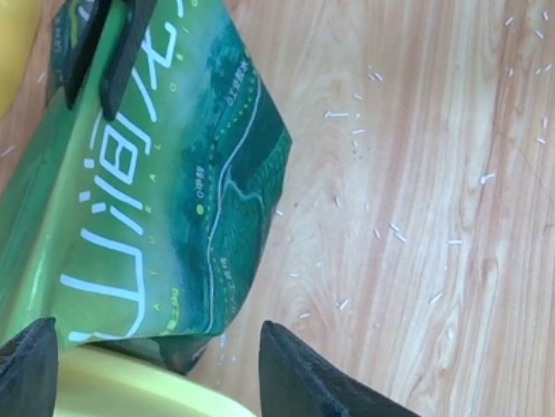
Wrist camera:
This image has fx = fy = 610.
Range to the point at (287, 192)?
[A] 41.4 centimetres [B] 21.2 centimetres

A

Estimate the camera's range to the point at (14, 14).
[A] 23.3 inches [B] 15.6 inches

B

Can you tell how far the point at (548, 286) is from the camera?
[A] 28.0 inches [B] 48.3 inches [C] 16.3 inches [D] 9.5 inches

C

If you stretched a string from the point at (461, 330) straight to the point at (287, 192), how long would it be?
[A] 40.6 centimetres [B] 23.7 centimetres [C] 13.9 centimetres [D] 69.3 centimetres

C

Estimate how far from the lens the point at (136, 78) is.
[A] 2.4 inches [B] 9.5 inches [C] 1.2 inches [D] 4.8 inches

B

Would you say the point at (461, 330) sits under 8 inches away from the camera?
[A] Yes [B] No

B

